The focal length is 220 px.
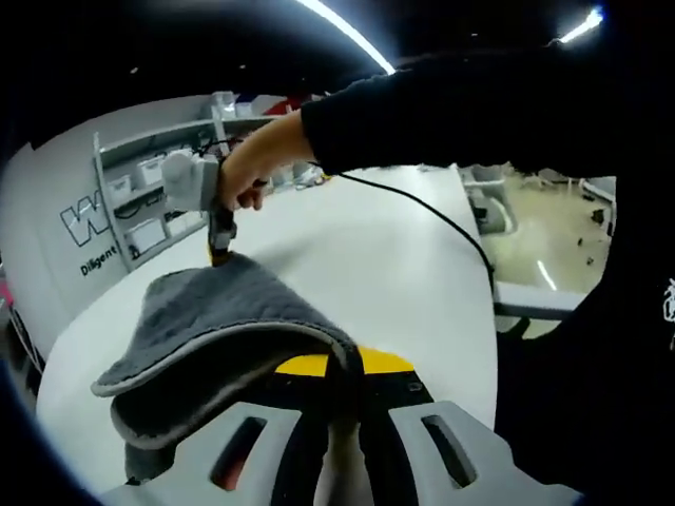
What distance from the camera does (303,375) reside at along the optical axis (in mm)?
82

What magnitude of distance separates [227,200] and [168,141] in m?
2.829

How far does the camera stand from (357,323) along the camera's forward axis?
6.32 inches

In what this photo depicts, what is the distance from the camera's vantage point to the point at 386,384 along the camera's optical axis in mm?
75

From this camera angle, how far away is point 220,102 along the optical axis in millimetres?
2046

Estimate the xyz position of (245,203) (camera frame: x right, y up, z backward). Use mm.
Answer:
(-140, 70, -299)

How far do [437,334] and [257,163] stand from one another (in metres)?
0.234

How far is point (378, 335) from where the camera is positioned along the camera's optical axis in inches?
5.63

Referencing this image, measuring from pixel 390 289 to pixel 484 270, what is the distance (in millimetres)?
88

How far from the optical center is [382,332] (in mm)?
145

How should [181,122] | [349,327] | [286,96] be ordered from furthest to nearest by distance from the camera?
1. [286,96]
2. [181,122]
3. [349,327]

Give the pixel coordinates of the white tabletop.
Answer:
(369, 253)

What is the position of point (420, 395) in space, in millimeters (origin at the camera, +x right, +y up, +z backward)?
(29, -52, -65)

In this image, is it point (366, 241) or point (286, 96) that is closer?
point (366, 241)

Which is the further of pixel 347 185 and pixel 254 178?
pixel 347 185

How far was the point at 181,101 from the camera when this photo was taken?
2172 mm

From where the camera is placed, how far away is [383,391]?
71 mm

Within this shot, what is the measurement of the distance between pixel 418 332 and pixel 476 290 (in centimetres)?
6.2
